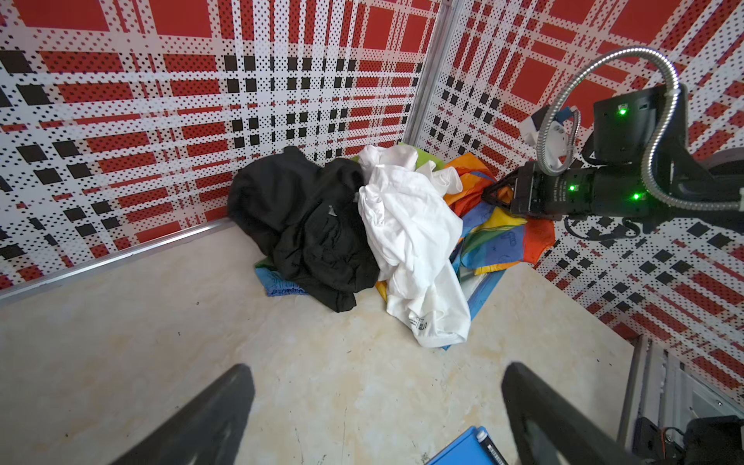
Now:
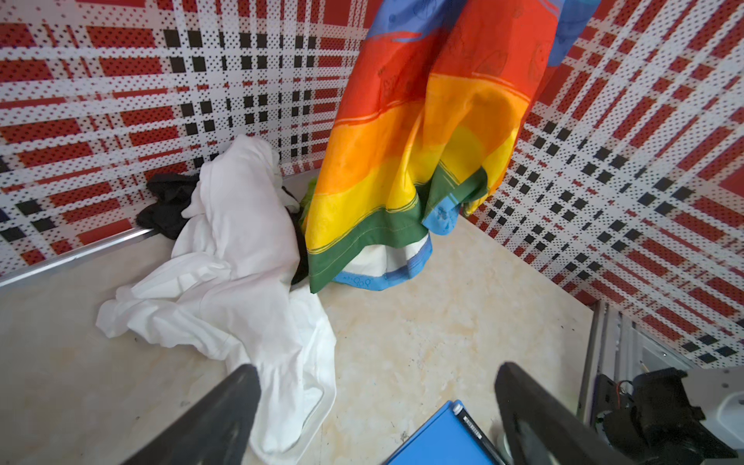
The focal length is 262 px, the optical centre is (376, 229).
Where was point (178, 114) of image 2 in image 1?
[229, 129]
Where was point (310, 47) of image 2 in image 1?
[350, 69]
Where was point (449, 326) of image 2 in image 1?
[475, 348]
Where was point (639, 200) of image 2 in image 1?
[690, 230]
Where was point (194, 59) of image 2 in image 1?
[247, 81]
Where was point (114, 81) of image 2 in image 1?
[179, 100]
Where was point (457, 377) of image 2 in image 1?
[482, 402]
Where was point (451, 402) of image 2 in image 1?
[474, 428]
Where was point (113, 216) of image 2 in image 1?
[166, 218]
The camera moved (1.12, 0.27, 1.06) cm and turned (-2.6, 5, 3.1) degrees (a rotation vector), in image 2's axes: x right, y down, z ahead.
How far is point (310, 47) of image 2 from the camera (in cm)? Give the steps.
In image 1: (350, 69)
Lens distortion: small, but non-square pixels can throw off triangulation
Depth ≈ 54.1 cm
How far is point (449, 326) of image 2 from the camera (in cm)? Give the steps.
In image 1: (475, 348)
Lens distortion: small, but non-square pixels can throw off triangulation
Depth ≈ 48.1 cm
